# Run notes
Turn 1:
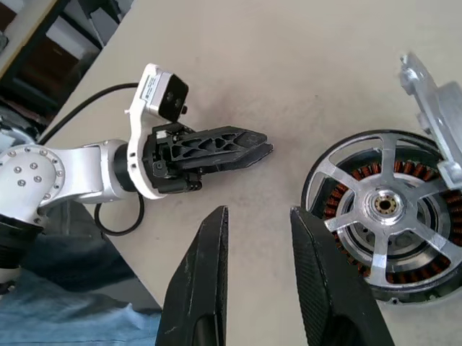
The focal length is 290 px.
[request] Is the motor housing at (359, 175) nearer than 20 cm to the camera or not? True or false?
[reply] true
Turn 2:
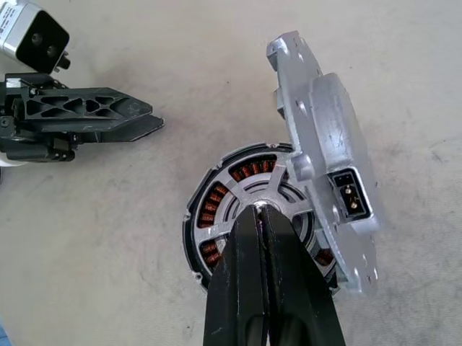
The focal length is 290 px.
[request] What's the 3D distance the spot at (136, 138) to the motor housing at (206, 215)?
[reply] roughly 11.1 cm
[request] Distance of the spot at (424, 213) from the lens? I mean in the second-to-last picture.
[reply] roughly 14.4 cm
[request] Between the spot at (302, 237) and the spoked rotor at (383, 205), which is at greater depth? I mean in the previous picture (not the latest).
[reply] the spoked rotor at (383, 205)
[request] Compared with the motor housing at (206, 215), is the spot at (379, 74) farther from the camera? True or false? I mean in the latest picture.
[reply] true
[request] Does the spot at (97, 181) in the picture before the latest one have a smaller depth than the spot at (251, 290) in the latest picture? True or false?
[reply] false
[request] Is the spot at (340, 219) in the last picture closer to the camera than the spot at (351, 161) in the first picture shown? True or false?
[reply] true
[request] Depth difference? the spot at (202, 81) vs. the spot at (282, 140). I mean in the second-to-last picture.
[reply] roughly 9.5 cm
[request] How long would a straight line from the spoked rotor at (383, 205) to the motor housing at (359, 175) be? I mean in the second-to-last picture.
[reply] roughly 2.1 cm
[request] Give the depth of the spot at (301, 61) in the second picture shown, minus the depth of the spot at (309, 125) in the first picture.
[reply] -15.4 cm
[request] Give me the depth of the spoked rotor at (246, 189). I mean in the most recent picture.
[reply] roughly 12.2 cm
